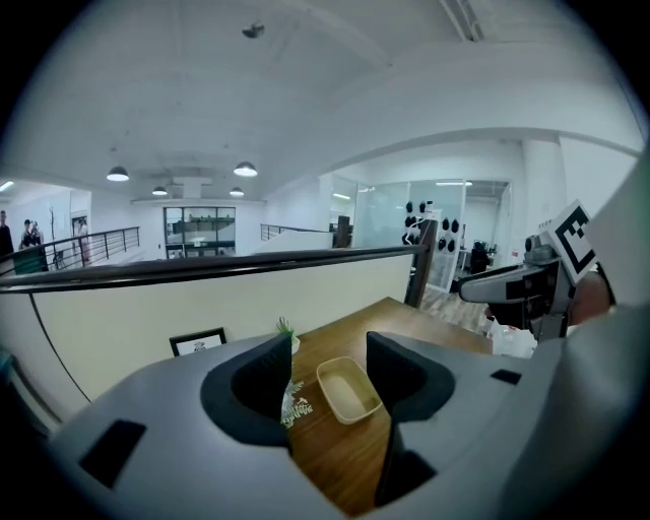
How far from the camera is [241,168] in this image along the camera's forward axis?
283.2 centimetres

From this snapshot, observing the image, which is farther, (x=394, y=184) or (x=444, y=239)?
(x=394, y=184)

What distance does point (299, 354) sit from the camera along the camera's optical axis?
434mm

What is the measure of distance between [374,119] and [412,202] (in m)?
2.17

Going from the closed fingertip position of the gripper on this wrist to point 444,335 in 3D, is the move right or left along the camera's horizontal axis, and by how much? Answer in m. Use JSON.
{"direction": "right", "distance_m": 0.486}

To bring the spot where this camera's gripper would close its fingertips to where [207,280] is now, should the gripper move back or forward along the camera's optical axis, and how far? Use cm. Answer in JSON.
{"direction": "forward", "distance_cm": 21.6}

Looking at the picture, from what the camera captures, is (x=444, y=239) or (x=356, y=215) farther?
(x=356, y=215)

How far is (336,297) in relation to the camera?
60.7cm

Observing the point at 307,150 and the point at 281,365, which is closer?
the point at 281,365

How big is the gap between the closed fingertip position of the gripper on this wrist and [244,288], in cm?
36.6

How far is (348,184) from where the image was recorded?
13.053ft

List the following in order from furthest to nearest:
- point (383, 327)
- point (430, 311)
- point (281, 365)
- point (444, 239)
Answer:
point (444, 239)
point (430, 311)
point (383, 327)
point (281, 365)

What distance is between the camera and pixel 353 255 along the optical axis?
2.218 feet

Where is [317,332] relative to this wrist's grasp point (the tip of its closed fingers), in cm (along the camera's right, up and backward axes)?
(-4.7, -22.7, -43.8)

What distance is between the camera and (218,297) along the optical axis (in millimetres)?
347

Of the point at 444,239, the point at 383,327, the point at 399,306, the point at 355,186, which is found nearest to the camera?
the point at 383,327

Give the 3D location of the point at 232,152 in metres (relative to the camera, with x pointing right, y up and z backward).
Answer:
(-2.640, 2.928, -3.349)

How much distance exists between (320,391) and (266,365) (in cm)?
38.1

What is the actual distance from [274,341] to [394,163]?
4309mm

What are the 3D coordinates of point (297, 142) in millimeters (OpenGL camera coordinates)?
(-741, 2811, -3171)

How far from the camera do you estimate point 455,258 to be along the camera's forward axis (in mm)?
2635

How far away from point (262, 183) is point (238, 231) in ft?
6.62

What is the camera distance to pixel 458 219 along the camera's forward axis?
2.50m

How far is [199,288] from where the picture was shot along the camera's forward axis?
315mm

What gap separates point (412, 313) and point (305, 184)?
3892mm

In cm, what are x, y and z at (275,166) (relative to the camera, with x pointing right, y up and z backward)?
(-159.5, 284.9, -418.0)

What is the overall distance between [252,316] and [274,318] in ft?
0.24
